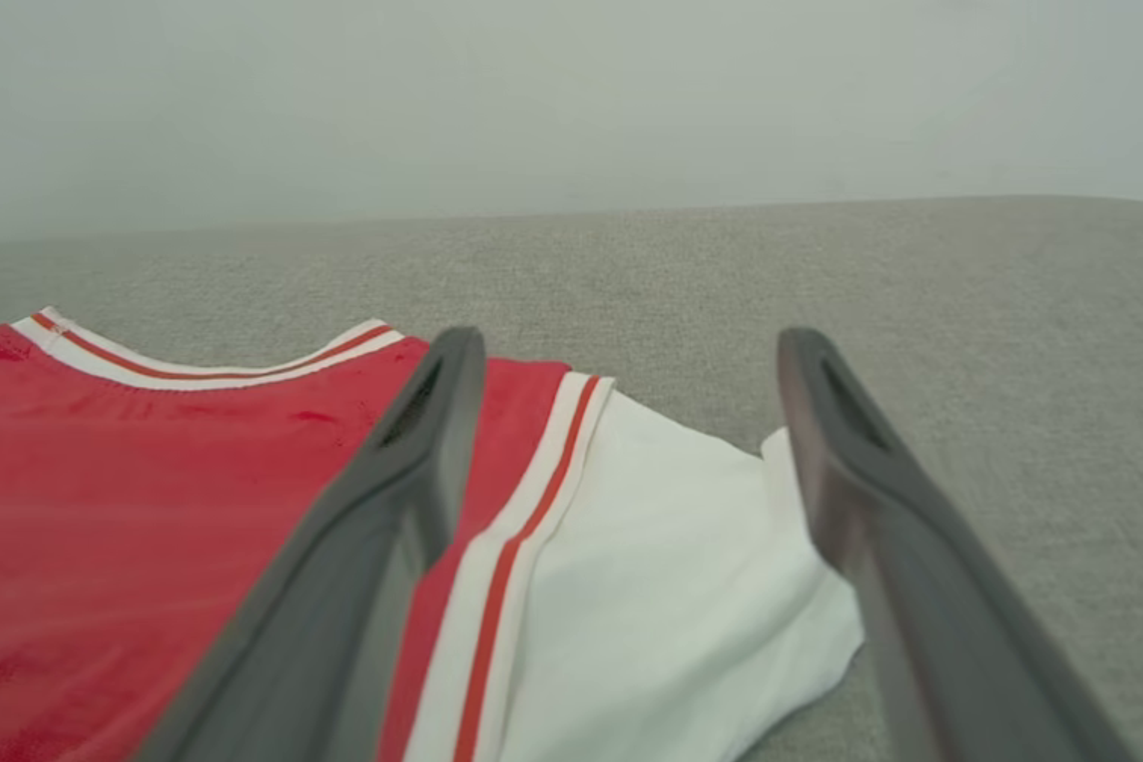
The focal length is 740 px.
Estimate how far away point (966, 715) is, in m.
0.060
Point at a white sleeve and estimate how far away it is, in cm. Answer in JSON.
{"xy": [693, 634], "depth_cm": 17.5}
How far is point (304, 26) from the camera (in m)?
0.505
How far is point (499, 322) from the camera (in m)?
0.298
